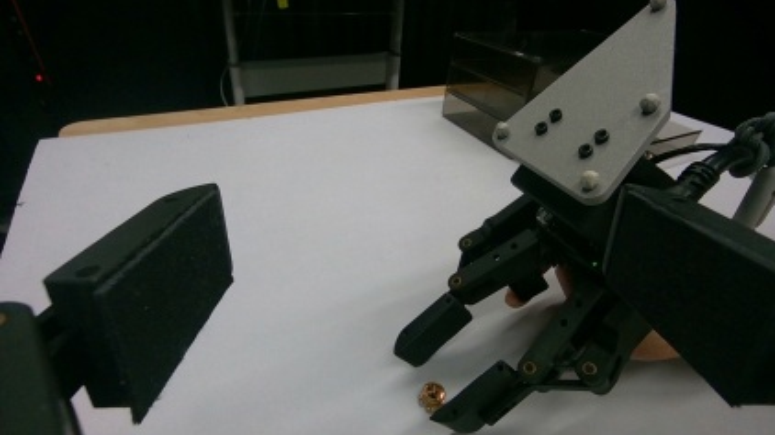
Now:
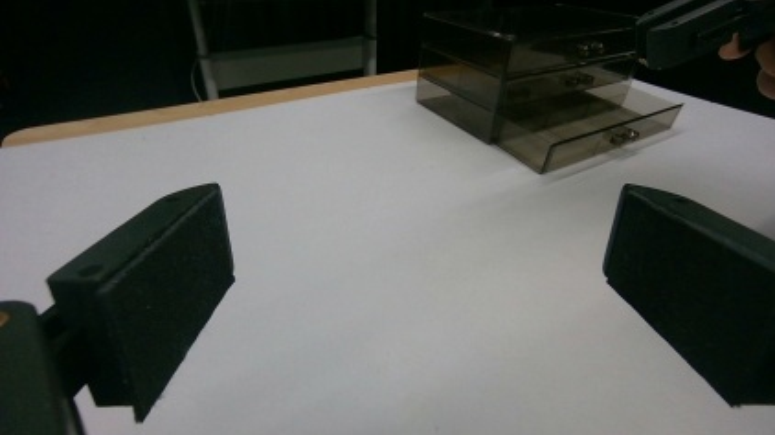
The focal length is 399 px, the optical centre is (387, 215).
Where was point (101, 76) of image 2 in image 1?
[136, 78]
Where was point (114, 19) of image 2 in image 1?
[153, 26]
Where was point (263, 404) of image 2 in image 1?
[301, 374]
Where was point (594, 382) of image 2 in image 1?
hidden
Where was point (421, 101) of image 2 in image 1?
[447, 116]
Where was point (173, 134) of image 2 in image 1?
[215, 134]
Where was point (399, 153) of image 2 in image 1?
[425, 162]
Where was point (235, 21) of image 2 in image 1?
[266, 32]
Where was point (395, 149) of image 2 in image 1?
[422, 158]
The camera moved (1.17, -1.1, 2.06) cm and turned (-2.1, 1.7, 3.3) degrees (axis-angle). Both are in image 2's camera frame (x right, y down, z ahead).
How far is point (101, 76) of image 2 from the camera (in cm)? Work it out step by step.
Match in image 1: (136, 78)
Lens distortion: small
Without the rotation = (136, 78) rotated by (2.1, -1.7, -3.3) degrees = (108, 74)
Parallax in x = 108 - 101 = 7 px, too small to triangulate
Estimated depth ≈ 163.0 cm
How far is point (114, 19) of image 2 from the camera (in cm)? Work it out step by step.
Match in image 1: (153, 26)
Lens distortion: small
Without the rotation = (153, 26) rotated by (2.1, -1.7, -3.3) degrees = (121, 19)
Parallax in x = 121 - 114 = 7 px, too small to triangulate
Estimated depth ≈ 156.6 cm
